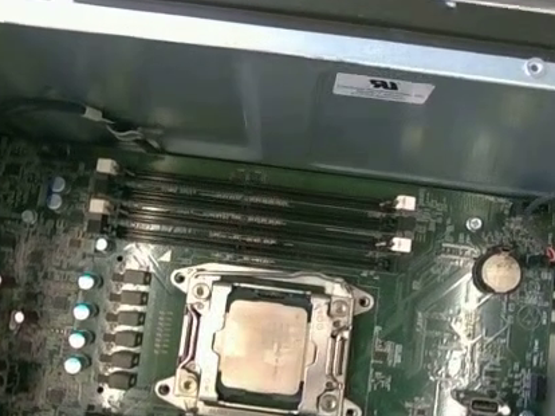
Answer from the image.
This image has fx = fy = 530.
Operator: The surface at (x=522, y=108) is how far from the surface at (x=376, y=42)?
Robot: 2.5 inches
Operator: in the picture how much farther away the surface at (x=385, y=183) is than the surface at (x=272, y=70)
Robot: 4.7 inches
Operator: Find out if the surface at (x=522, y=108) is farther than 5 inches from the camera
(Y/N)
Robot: Y
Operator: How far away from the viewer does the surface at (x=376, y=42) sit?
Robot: 5.2 inches
